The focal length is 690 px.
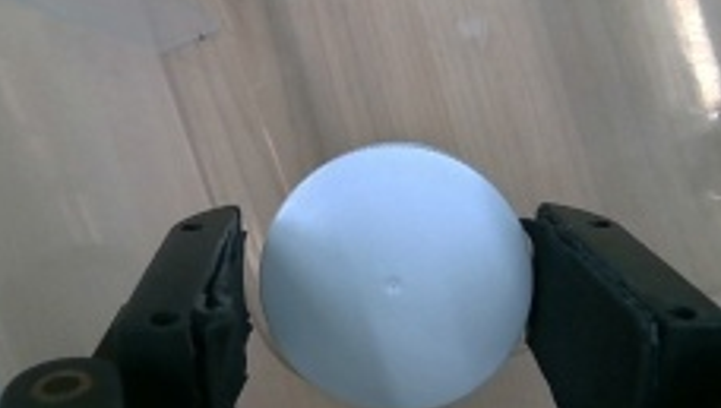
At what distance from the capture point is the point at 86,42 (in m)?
0.16

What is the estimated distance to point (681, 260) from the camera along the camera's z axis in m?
0.15

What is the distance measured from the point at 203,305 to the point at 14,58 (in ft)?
0.38

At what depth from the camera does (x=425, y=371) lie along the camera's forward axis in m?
0.09

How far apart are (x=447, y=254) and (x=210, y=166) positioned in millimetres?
88

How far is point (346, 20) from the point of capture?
0.15 m

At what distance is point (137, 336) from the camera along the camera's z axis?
0.219 feet

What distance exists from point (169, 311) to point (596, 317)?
0.152ft

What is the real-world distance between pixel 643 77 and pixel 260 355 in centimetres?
10.6

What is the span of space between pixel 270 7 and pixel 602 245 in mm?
99

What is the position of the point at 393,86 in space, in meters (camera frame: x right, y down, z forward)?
(0.007, -0.026, 0.154)

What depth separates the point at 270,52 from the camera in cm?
15.5

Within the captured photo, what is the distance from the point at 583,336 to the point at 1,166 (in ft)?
0.46

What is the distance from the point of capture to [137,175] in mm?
159

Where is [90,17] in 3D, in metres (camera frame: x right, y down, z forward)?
(-0.063, -0.043, 0.156)

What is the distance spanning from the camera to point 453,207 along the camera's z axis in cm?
8.5

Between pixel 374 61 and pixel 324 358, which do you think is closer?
pixel 324 358

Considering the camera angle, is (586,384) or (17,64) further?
(17,64)

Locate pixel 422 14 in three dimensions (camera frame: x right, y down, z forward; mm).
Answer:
(13, -42, 152)

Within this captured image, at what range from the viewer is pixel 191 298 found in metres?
0.07
